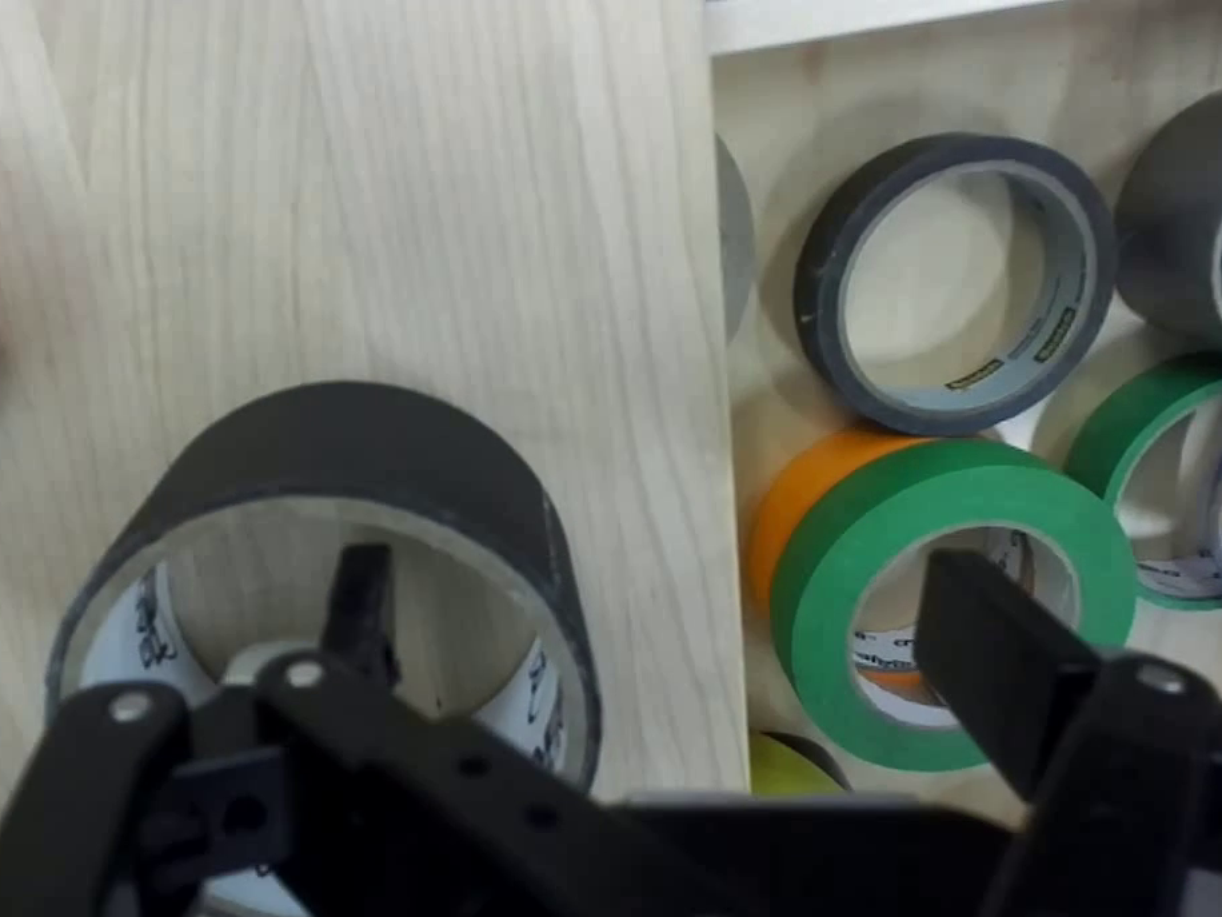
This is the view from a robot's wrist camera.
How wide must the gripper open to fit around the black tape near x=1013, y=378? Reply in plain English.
A gripper closing on the black tape near x=1013, y=378 needs an opening of about 3.8 inches.
